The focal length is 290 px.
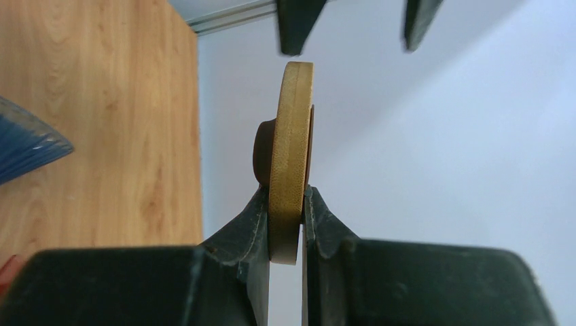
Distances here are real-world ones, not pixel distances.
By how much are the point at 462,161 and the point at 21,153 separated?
62.9cm

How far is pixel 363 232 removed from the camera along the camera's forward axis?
55.8 centimetres

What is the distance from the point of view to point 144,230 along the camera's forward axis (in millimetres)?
437

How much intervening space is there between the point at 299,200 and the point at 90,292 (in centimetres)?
7.8

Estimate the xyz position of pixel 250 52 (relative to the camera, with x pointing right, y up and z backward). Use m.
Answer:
(-0.082, 0.262, -0.702)

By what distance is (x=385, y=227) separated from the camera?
1.810 feet

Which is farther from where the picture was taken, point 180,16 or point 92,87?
point 180,16

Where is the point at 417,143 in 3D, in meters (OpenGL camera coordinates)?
(0.259, 0.035, -0.570)

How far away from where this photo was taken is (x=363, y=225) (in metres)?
0.561

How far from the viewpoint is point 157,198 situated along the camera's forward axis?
1.577ft

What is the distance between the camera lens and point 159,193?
48.8cm

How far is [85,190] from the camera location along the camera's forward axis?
35.0 cm

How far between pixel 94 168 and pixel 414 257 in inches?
16.61

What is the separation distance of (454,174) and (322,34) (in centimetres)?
40.9

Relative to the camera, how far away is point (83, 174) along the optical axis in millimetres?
351

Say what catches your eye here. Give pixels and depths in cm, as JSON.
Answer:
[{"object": "small dark blue triangle", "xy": [28, 146], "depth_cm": 23.0}]

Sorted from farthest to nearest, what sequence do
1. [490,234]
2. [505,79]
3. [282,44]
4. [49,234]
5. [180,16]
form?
[180,16] → [505,79] → [490,234] → [49,234] → [282,44]

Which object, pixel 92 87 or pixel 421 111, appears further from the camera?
pixel 421 111
